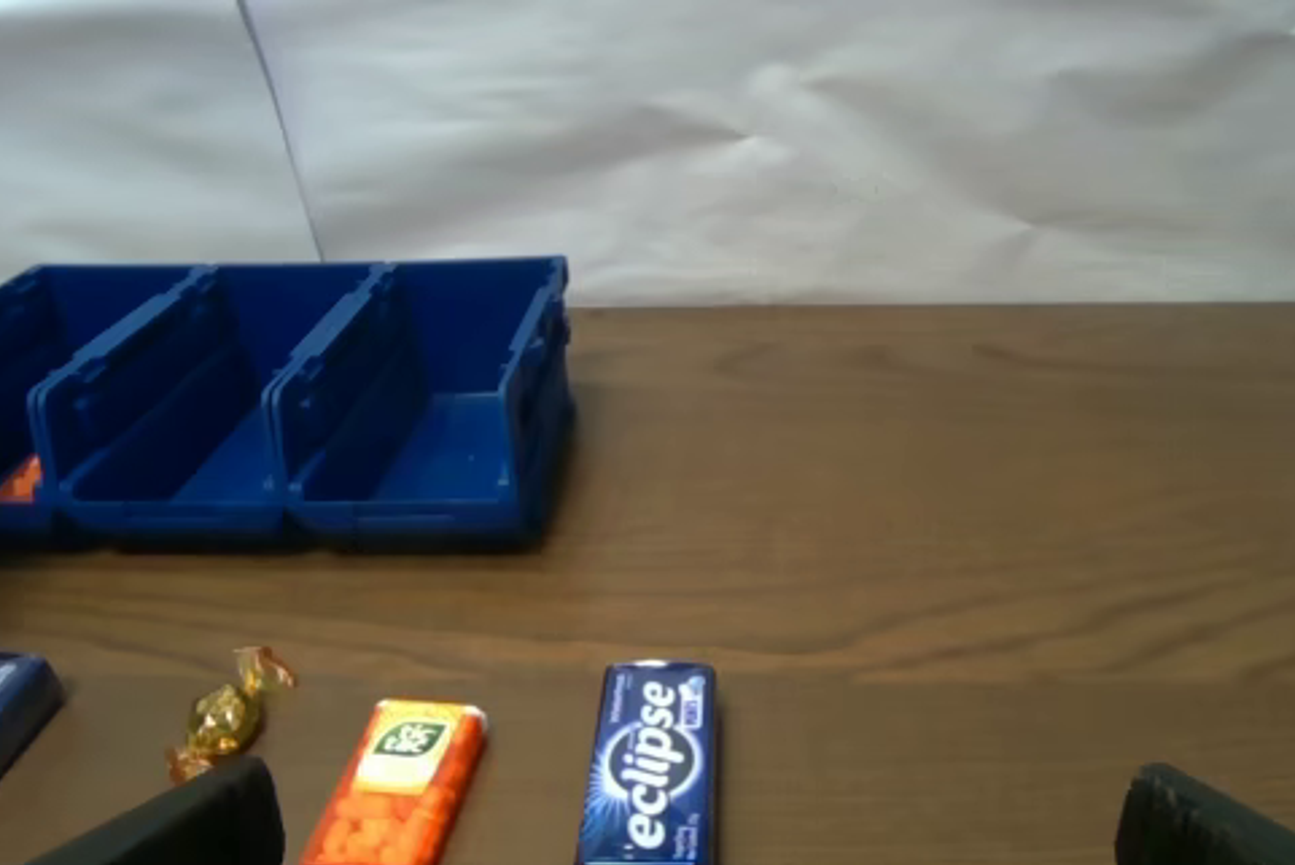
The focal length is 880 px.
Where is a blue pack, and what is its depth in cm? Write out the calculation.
Position in the image: (644, 847)
Opposite edges: (587, 781), (713, 784)
Apparent size = √((713 − 587)² + (784 − 781)²) = 126 px
True size ≈ 3.8 cm
Distance from the camera = focal length × true size ÷ apparent size = 880 × 3.8 ÷ 126 = 26.5 cm
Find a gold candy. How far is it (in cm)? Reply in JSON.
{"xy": [224, 718], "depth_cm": 30.7}
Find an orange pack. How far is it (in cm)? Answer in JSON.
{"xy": [375, 847], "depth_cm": 26.1}
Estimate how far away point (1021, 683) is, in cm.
32.5
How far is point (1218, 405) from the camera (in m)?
0.486
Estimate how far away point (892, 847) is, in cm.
27.2
